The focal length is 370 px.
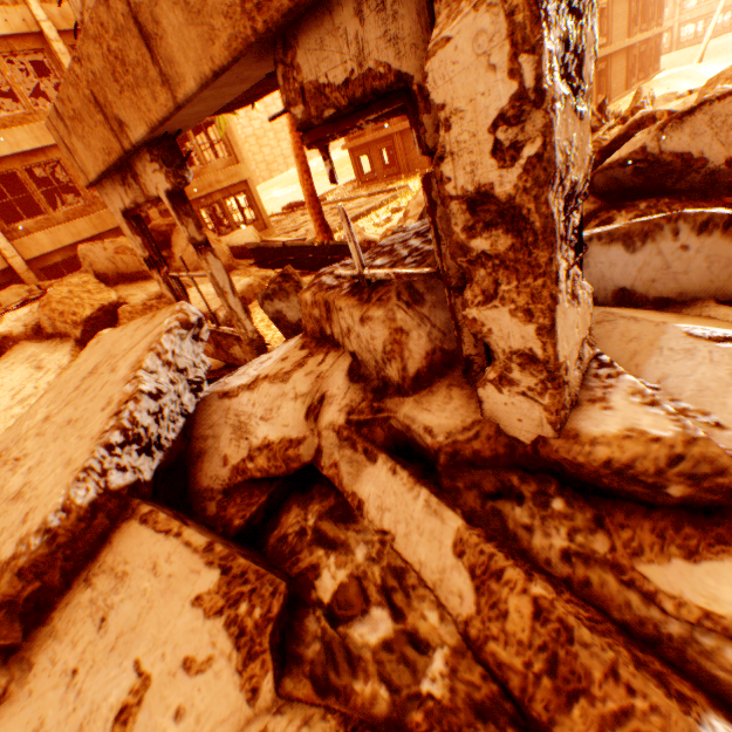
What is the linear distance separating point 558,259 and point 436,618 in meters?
1.66

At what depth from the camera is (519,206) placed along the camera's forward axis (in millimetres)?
1290

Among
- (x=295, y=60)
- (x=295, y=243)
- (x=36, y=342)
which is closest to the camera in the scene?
(x=295, y=60)

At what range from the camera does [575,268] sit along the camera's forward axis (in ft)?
5.29

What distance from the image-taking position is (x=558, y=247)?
1.39 m

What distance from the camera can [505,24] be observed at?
3.38 feet

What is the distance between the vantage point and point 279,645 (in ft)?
6.09

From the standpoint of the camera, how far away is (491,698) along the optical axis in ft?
4.93

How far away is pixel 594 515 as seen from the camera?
1.81 m

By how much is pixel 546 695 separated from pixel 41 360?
1151 centimetres

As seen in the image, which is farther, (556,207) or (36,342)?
(36,342)

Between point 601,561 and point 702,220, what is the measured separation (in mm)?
2851

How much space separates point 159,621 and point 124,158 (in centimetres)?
360

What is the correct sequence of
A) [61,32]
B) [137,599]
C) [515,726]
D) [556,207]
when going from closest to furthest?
[556,207] → [515,726] → [137,599] → [61,32]

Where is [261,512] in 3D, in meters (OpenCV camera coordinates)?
(-0.76, 1.06, 2.71)

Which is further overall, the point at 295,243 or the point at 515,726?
the point at 295,243

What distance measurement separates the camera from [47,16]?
1244 cm

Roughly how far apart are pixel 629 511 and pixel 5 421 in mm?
10540

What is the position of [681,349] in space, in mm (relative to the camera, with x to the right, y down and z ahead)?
(1889, -98, 2264)

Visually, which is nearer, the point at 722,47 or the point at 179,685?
the point at 179,685

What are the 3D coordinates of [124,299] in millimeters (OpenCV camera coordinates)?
(-6655, -1838, 10299)

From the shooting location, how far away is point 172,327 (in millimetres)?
3140

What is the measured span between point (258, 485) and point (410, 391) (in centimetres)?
139
